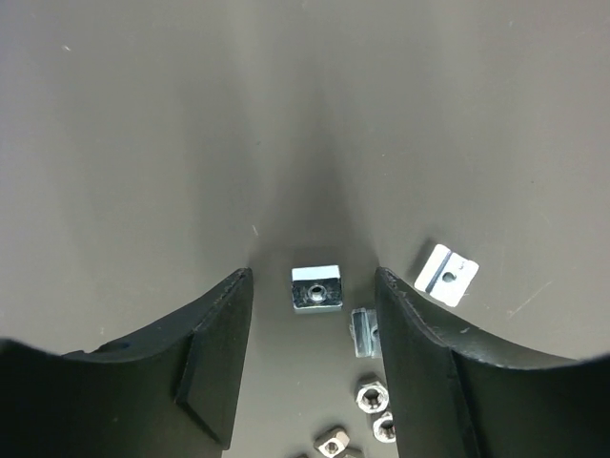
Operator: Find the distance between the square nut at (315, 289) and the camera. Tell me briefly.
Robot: Estimated at 0.147 m.
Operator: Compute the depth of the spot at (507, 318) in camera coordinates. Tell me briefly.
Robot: I'd estimate 0.153 m.
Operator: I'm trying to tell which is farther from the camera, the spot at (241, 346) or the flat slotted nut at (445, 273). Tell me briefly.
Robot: Probably the flat slotted nut at (445, 273).
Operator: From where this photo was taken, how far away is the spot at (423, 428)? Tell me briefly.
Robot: That's 0.082 m.
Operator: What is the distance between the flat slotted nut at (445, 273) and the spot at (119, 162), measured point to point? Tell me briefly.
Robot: 0.136 m or so.
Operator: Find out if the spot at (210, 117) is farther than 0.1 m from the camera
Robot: Yes.
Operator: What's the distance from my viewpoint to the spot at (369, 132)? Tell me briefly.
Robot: 0.142 m.
